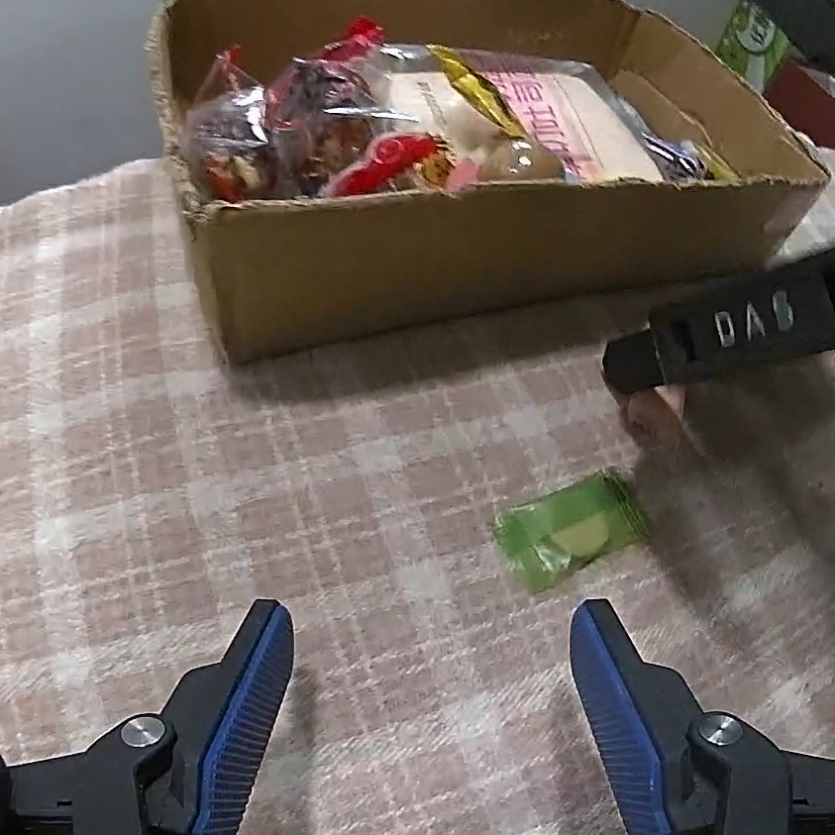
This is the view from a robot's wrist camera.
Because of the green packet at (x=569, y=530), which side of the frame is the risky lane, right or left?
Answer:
right
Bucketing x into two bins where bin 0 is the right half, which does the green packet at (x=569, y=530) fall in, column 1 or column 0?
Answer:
column 0
